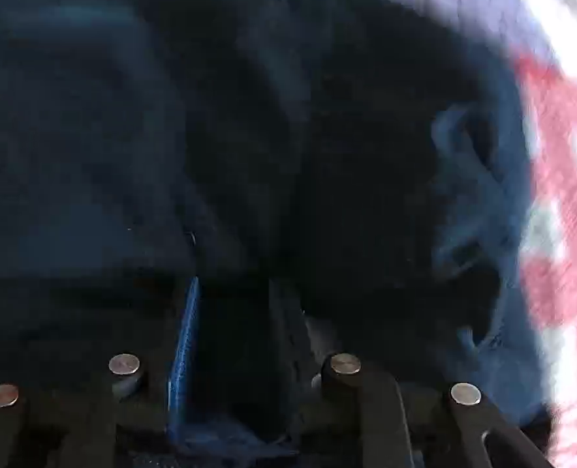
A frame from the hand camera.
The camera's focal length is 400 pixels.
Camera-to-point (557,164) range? ~23.7 cm.
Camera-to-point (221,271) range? ~12.7 cm.
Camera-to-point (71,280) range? ~11.3 cm.
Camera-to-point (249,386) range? ~11.4 cm.
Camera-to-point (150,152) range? ~13.5 cm.
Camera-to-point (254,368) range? ~11.6 cm.
